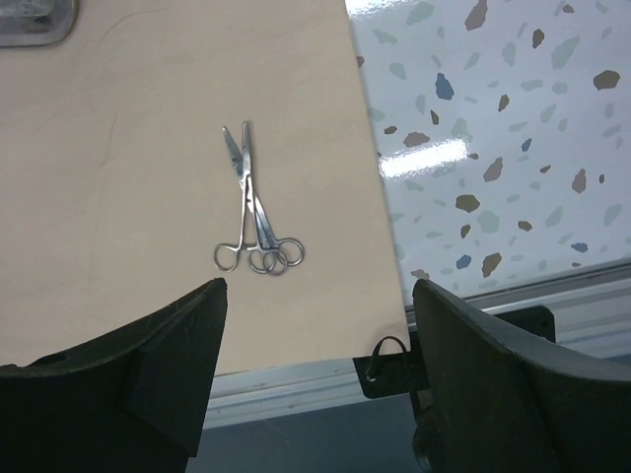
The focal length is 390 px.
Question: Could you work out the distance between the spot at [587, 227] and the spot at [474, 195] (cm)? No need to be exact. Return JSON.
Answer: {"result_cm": 11}

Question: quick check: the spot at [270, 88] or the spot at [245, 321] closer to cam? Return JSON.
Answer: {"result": "spot at [270, 88]"}

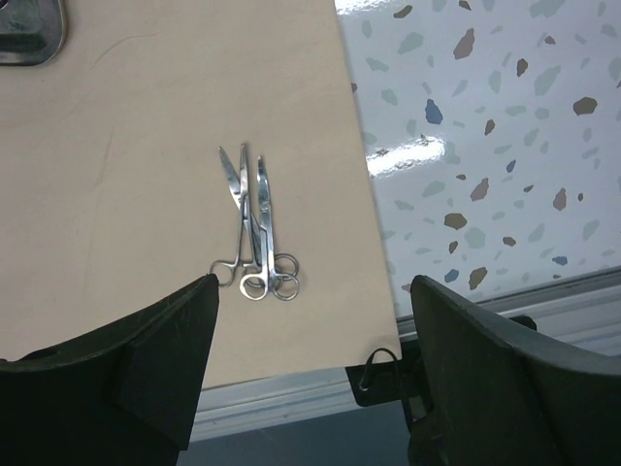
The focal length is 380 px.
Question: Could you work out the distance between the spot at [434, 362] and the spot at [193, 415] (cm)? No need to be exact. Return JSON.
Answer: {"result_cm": 8}

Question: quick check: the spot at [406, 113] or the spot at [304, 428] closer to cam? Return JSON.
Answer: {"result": "spot at [406, 113]"}

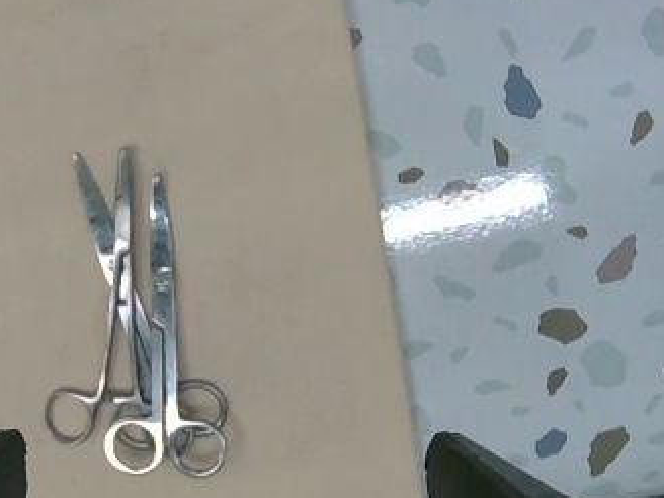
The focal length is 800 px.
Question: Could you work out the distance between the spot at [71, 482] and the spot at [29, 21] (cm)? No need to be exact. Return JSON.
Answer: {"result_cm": 21}

